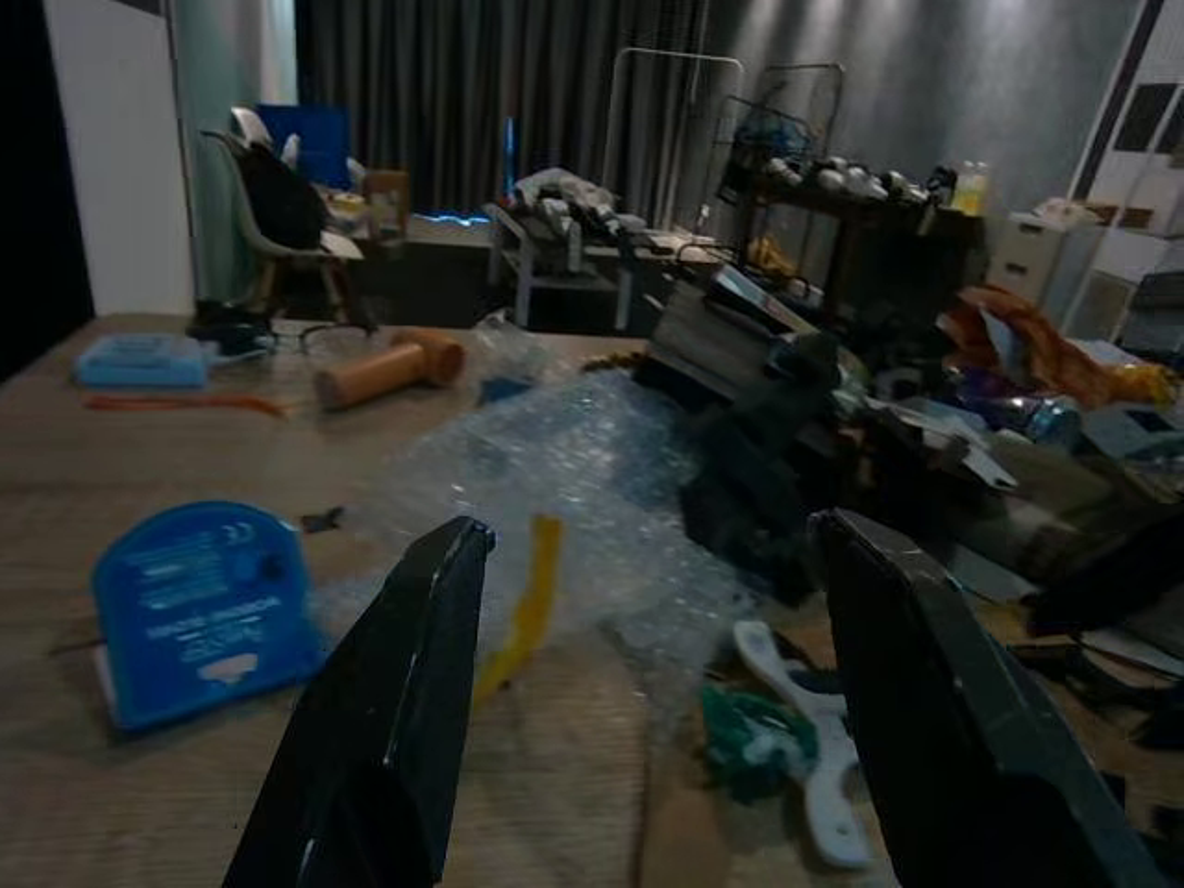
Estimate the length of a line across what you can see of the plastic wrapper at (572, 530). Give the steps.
True size ~ 14.7 cm
Edge pixels: (464, 419), (704, 665)
Size in the image = sqrt((704 - 464)**2 + (665 - 419)**2) = 344 px
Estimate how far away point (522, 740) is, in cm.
27.3
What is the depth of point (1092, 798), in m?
0.062
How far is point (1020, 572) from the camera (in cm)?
42.8
